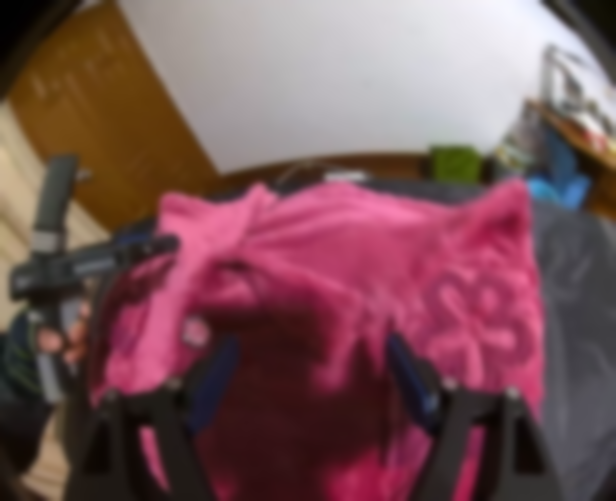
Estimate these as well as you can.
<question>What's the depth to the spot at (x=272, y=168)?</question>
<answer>1389 millimetres</answer>
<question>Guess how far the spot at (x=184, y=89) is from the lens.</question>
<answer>933 millimetres</answer>
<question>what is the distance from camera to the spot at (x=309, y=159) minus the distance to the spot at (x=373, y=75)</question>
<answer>490 millimetres</answer>
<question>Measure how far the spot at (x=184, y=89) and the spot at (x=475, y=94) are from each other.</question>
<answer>1583 millimetres</answer>
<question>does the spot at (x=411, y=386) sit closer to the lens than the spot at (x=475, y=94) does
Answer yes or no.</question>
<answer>yes</answer>
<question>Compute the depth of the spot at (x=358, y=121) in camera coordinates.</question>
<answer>1067 millimetres</answer>
